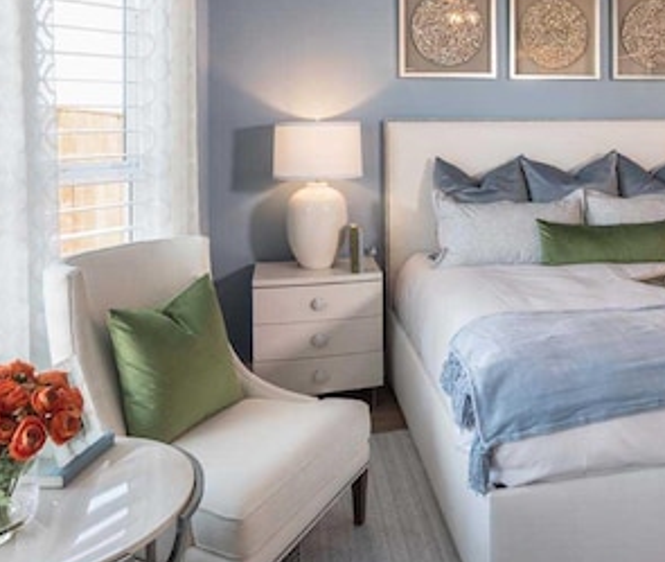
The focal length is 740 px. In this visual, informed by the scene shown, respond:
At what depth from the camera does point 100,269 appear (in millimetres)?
2435

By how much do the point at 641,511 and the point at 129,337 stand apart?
1520 millimetres

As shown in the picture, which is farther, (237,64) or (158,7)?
(237,64)

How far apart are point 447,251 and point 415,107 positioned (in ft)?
3.11

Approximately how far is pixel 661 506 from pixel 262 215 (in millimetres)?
2593

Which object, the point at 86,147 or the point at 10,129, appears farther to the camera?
the point at 86,147

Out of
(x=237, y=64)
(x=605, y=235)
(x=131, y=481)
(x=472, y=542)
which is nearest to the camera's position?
(x=131, y=481)

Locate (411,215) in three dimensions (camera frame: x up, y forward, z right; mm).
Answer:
(362, 3971, 438)

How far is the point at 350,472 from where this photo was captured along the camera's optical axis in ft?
8.06

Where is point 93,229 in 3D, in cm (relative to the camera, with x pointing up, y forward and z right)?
(22, 305, -90)

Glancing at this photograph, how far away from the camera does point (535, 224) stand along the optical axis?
3.43 m

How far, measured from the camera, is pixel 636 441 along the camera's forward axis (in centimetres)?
200

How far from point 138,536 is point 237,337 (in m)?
2.66

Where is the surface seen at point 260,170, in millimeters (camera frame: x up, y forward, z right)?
(603, 4007, -366)

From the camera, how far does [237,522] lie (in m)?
1.96

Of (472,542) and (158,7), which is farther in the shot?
(158,7)

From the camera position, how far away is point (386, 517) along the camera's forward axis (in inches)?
107

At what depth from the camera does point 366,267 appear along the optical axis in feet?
12.1

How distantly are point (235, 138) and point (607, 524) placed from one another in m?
2.71

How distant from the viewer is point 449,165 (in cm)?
388

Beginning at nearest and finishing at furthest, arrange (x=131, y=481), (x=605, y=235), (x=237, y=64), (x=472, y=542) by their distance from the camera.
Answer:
(x=131, y=481) → (x=472, y=542) → (x=605, y=235) → (x=237, y=64)

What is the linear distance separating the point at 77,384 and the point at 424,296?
4.73 ft

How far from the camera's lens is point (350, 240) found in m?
3.69
